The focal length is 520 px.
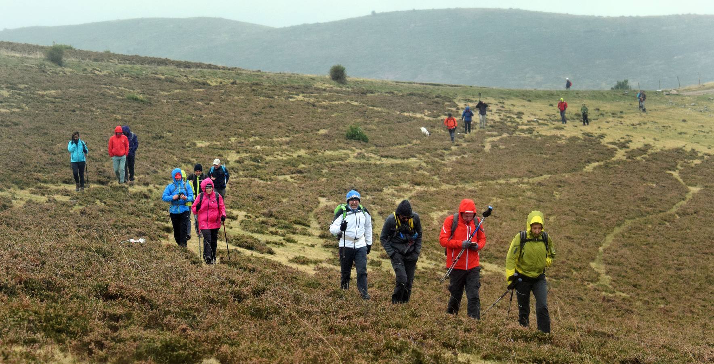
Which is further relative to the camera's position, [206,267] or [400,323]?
[206,267]

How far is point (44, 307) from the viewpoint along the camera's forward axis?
6941mm

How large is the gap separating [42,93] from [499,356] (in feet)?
123

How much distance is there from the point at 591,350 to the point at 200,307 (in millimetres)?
6258

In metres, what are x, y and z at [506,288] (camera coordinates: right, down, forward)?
(4.81, 3.44, 16.64)

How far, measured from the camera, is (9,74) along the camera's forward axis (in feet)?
126

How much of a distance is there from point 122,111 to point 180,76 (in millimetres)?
16515

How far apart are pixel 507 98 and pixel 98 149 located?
49.0 m

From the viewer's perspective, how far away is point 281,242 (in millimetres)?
17609

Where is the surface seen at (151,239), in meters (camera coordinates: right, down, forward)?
(-5.78, 1.60, 14.51)

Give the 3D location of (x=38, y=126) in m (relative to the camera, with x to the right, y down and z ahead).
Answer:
(-17.32, -3.02, 28.09)

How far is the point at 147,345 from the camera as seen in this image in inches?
258

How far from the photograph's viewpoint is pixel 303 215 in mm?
21609

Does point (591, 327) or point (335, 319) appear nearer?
point (335, 319)

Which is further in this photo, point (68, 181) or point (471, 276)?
point (68, 181)

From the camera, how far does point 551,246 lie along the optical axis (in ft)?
32.3

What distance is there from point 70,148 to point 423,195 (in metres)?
16.6

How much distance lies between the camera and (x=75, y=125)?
97.3 ft

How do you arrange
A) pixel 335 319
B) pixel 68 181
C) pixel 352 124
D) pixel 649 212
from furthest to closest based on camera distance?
pixel 352 124 → pixel 649 212 → pixel 68 181 → pixel 335 319

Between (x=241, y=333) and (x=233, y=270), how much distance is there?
13.4 feet

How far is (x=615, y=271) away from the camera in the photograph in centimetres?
1956

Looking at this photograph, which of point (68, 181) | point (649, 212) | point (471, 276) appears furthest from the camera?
point (649, 212)

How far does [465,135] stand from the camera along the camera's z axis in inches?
1752
